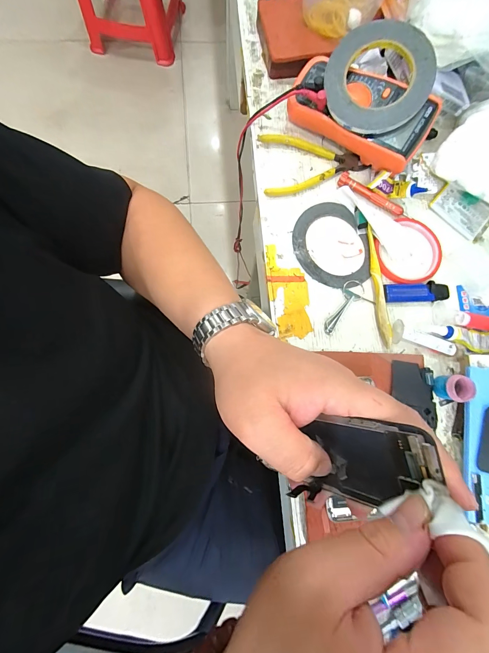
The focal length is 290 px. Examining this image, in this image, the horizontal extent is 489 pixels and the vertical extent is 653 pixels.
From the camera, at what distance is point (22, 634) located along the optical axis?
178mm

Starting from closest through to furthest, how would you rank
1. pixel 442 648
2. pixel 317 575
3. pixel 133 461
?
pixel 442 648
pixel 317 575
pixel 133 461

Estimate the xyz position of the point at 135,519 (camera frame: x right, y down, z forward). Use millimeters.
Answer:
(-102, 182, 280)

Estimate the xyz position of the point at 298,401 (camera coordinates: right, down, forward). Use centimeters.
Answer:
(3.2, 4.3, 16.8)

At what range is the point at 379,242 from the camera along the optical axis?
0.378 meters

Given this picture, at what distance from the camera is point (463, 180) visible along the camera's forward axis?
1.292 ft

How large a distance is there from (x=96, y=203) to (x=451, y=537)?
1.085 ft

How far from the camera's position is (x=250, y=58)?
43.0cm

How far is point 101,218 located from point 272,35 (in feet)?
1.244

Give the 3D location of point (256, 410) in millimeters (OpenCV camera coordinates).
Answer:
(7, 48, 167)

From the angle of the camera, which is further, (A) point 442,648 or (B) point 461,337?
(B) point 461,337

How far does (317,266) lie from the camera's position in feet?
1.240

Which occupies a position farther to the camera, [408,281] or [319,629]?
[408,281]

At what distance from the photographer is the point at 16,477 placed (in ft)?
0.584

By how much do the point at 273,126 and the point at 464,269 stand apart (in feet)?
1.089

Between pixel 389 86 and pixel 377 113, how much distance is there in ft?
0.146

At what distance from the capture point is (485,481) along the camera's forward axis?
0.326m

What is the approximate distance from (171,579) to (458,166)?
29.30 inches

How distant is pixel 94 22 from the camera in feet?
4.187

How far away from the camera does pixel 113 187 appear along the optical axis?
0.295 metres

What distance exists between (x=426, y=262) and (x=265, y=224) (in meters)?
0.222

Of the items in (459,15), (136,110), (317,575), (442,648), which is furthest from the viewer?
(136,110)
